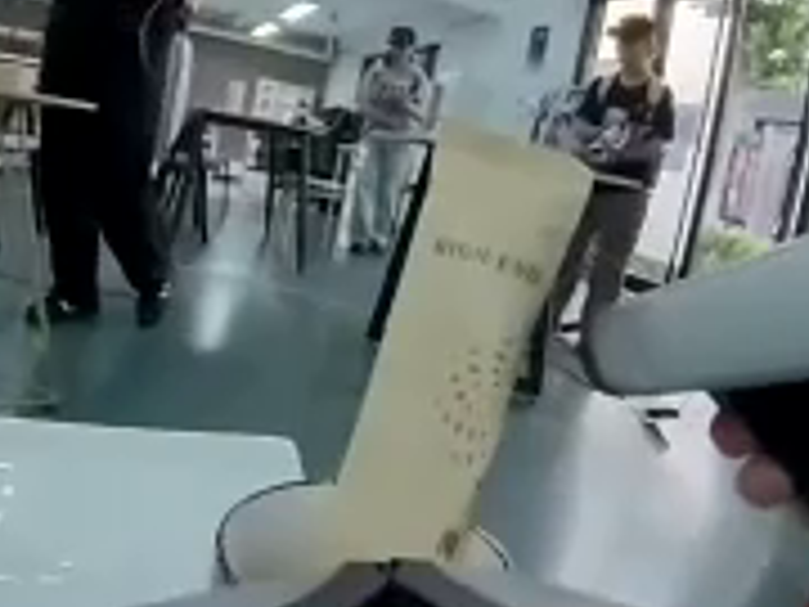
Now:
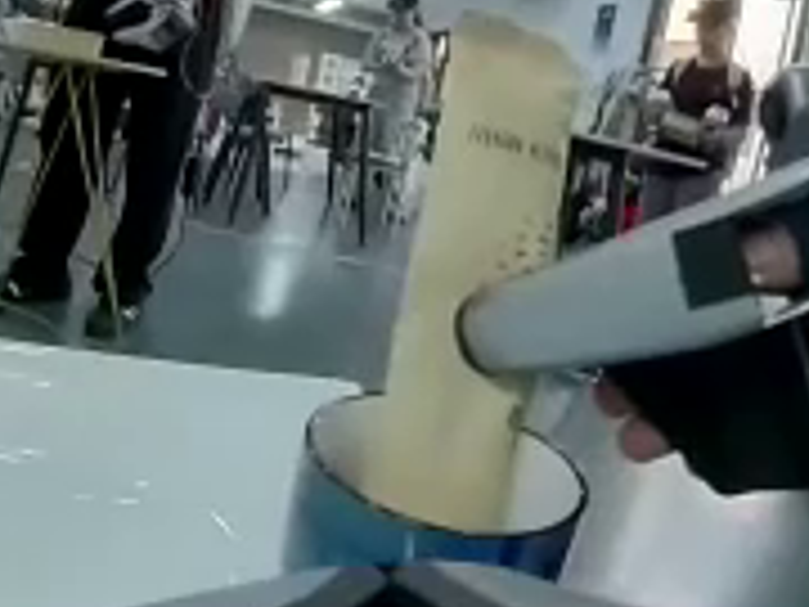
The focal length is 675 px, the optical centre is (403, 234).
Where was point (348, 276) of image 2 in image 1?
[288, 307]
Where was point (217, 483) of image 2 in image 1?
[147, 556]
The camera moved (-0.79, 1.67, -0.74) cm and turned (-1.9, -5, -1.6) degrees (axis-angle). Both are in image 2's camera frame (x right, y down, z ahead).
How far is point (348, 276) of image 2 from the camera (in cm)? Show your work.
In image 1: (288, 307)
Lens distortion: small
With the camera's turn undone = (288, 307) rotated by (1.9, 5, 1.6) degrees = (346, 281)
Shift in y = 281 - 276 = 5 px, too small to triangulate
Estimated depth: about 273.0 cm
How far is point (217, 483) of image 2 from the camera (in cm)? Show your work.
In image 1: (147, 556)
Lens distortion: too large to triangulate
Estimated depth: about 30.1 cm
